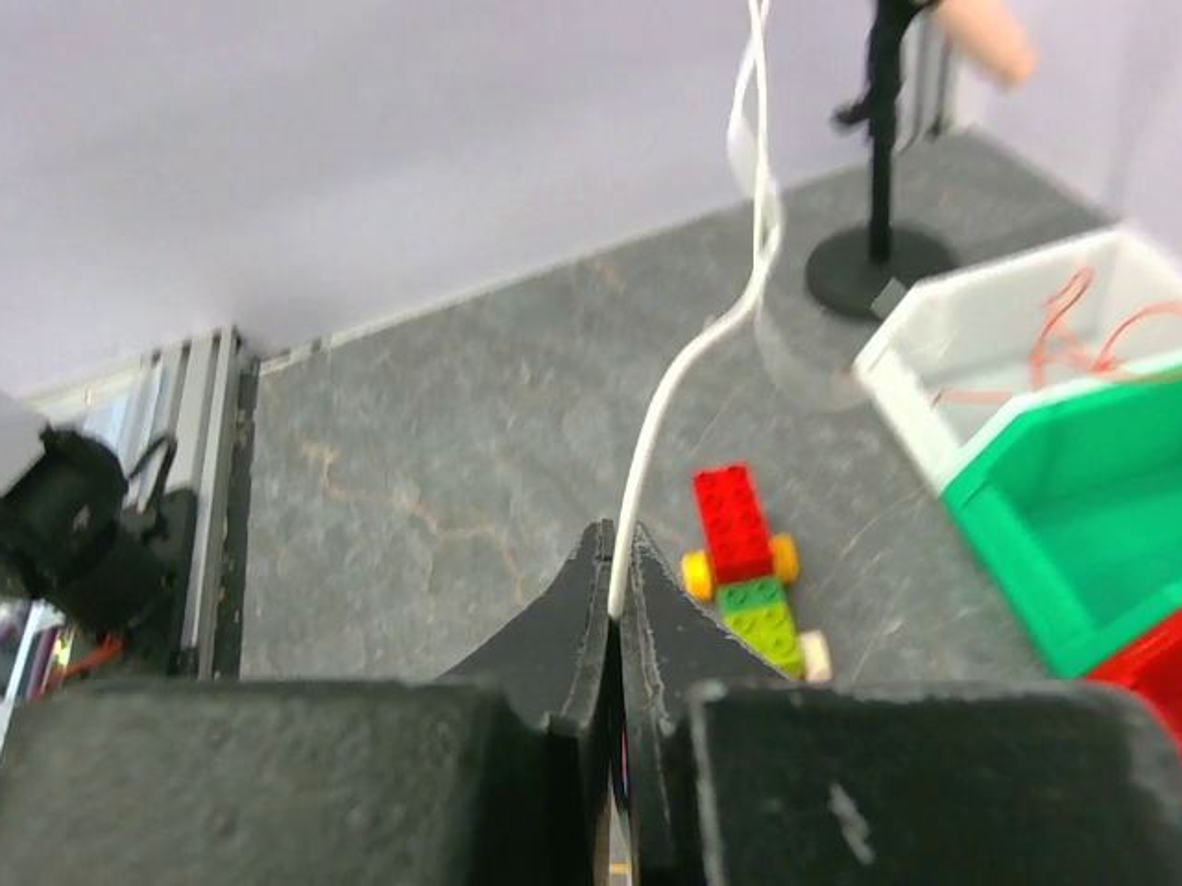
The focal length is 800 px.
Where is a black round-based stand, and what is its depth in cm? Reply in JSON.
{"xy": [848, 277], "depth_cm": 61.6}
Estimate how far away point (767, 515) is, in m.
0.497
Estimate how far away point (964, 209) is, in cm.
67.4
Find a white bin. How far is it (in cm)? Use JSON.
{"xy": [946, 360], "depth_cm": 52.6}
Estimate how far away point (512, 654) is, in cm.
8.5
